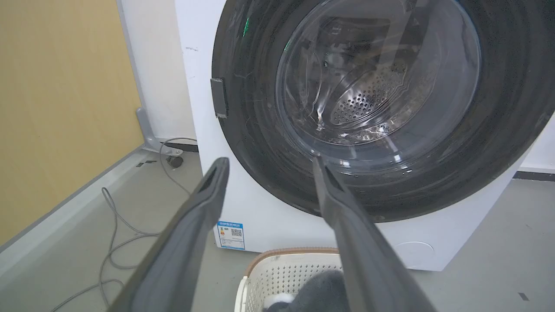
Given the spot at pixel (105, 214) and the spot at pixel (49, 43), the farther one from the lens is the spot at pixel (105, 214).
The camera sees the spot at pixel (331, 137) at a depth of 42.2 centimeters.
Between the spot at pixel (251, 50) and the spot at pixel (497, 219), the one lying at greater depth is the spot at pixel (497, 219).
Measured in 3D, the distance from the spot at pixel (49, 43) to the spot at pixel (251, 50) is 69.7 centimeters.
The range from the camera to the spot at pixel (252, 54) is 30.7 centimeters.
